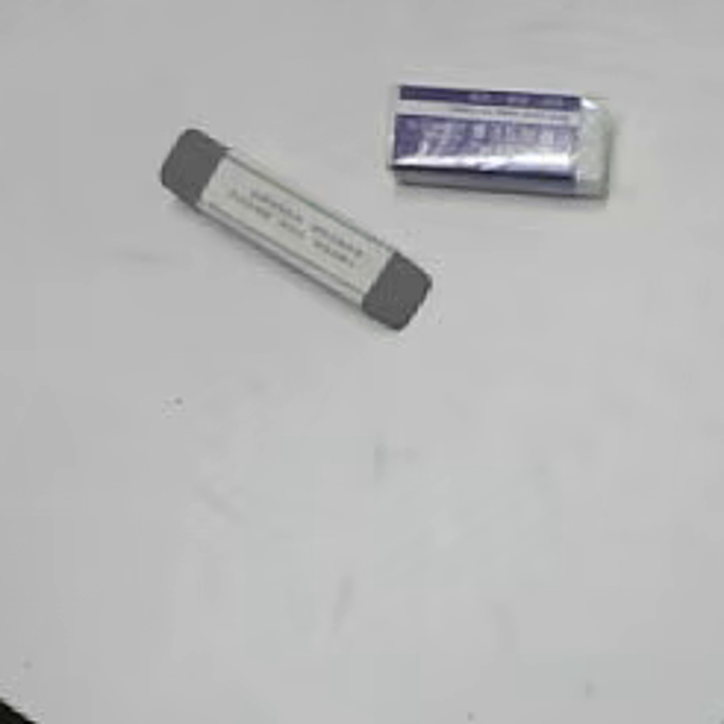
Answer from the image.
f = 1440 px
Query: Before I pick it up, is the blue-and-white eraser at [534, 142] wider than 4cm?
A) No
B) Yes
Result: A
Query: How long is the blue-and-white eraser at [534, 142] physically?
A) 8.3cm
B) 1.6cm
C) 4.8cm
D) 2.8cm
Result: C
